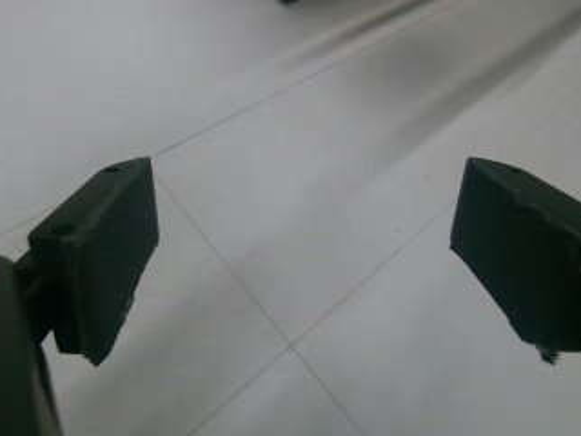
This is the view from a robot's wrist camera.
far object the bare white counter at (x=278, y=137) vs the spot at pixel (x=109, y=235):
the bare white counter at (x=278, y=137)
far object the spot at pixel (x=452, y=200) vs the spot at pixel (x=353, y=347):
the spot at pixel (x=452, y=200)
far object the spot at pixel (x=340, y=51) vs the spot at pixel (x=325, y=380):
the spot at pixel (x=340, y=51)
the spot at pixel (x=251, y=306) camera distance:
0.14 meters
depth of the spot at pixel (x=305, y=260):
0.15 meters
